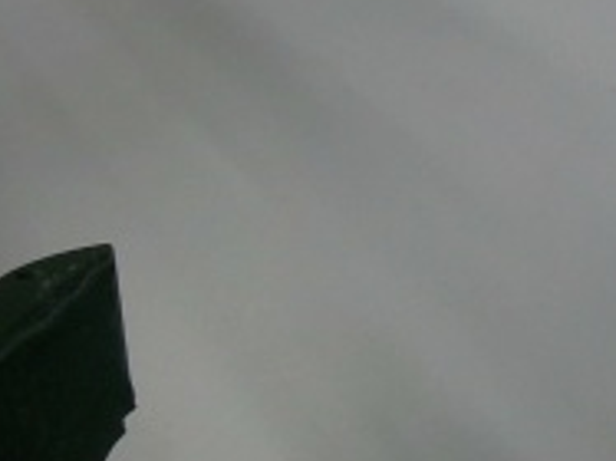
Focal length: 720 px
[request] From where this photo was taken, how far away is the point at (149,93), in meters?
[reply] 0.27
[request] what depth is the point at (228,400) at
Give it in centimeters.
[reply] 21
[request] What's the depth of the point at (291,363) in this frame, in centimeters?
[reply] 21
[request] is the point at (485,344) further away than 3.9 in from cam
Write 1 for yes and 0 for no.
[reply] 1
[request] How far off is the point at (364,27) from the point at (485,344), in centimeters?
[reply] 13
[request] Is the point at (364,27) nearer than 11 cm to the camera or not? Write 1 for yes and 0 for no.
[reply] 0
